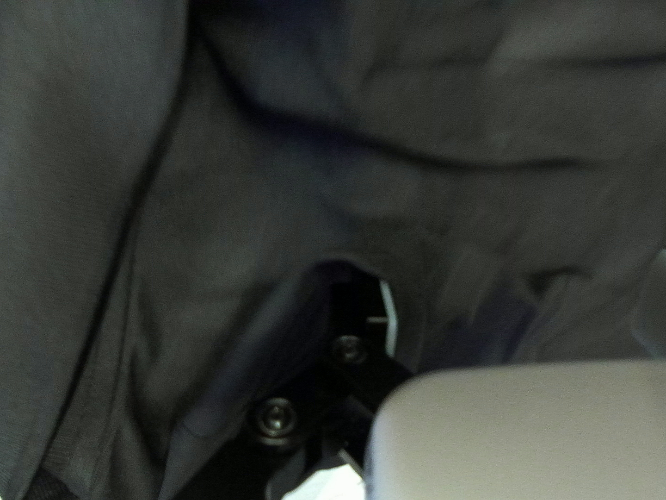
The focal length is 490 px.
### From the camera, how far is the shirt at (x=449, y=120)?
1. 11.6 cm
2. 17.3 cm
2. 17.3 cm

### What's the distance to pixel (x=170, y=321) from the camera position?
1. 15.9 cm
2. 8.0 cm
1. 15.9 cm

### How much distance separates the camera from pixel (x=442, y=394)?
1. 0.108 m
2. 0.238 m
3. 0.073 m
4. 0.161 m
3. 0.073 m

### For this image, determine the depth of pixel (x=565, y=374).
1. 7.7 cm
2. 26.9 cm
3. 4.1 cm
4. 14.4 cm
1. 7.7 cm

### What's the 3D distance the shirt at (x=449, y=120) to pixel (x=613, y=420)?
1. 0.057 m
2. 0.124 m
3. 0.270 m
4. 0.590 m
2. 0.124 m

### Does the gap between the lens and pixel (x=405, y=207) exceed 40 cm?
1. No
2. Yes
1. No

